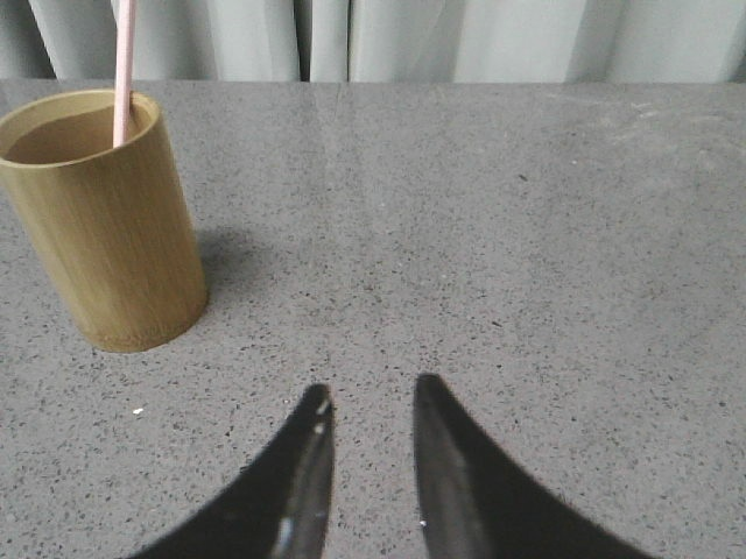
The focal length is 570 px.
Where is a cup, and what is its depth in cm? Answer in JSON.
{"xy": [101, 212], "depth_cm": 27.4}
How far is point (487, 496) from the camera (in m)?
0.07
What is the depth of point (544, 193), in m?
0.46
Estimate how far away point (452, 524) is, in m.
0.09
